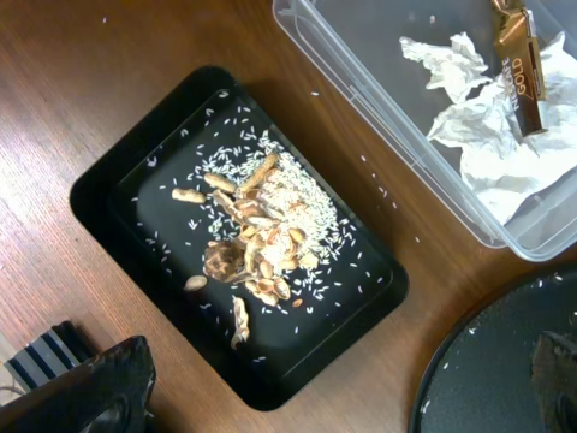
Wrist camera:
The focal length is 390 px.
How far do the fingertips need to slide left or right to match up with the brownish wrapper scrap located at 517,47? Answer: Something like 14.8 centimetres right.
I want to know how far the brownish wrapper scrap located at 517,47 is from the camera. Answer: I'd say 33.5 centimetres.
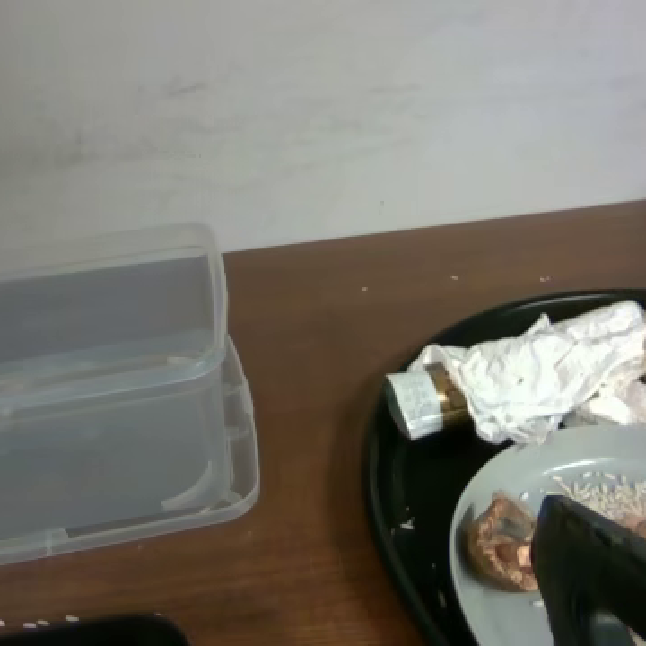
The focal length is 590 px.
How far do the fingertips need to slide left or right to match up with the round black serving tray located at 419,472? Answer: Something like 9.2 centimetres right.
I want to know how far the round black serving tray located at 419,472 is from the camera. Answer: I'd say 32.4 centimetres.
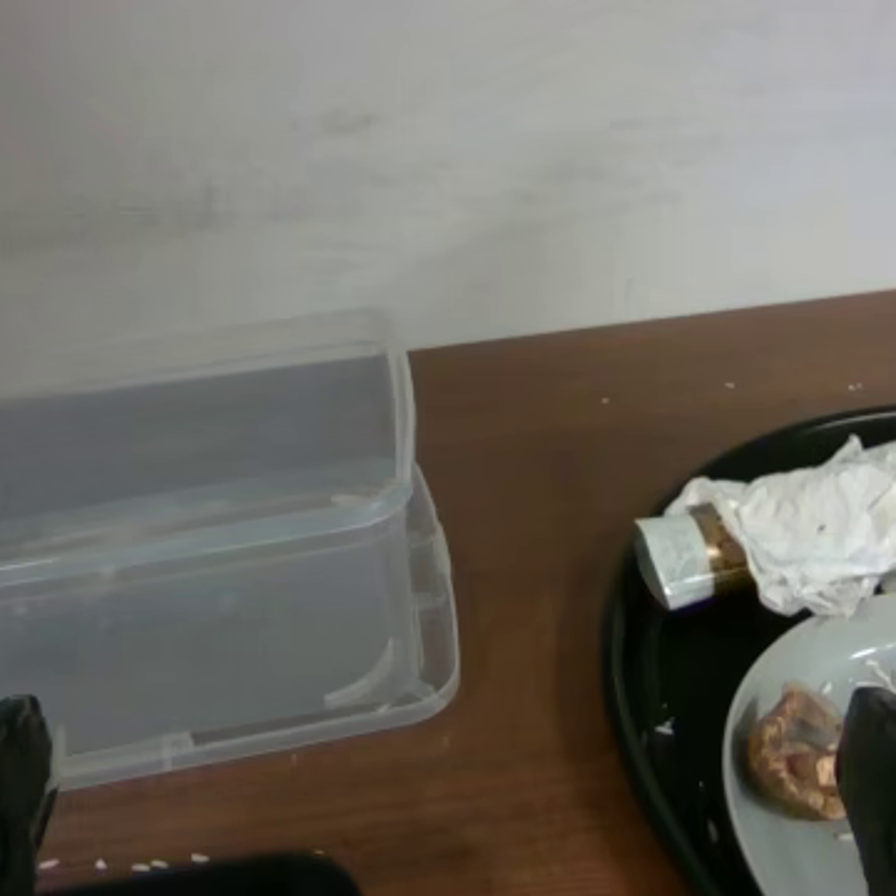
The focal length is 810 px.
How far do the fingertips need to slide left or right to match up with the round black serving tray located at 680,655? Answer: Something like 9.2 centimetres right.
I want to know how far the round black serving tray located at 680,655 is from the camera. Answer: I'd say 32.3 centimetres.
